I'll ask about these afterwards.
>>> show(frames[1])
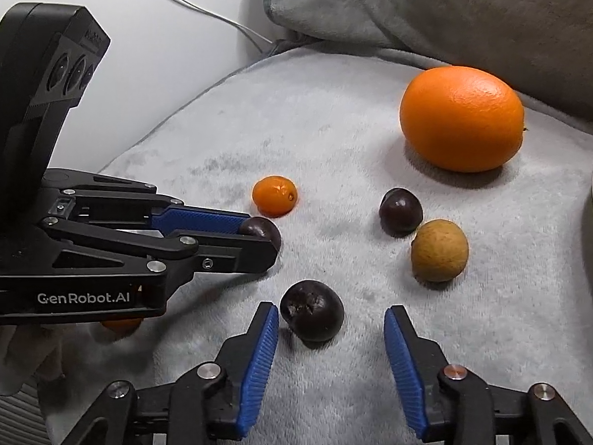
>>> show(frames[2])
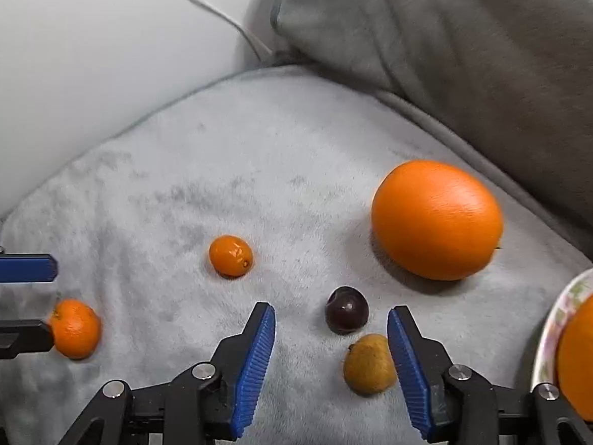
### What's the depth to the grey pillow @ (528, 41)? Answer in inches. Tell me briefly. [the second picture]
The grey pillow @ (528, 41) sits 5.7 inches from the camera.

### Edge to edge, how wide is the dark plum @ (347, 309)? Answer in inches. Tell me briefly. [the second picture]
In reality, the dark plum @ (347, 309) is 0.9 inches wide.

